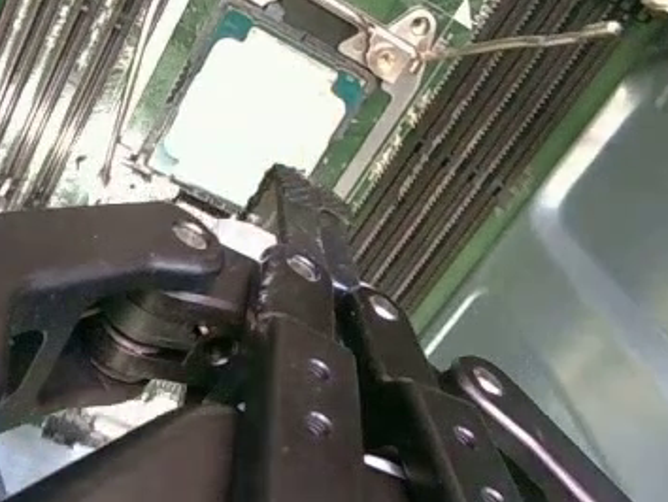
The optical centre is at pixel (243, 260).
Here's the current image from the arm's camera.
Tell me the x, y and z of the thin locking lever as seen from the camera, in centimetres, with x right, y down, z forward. [8.2, -6.4, 21.3]
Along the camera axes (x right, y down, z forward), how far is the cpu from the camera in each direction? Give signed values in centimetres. [0.2, -4.2, 21.7]
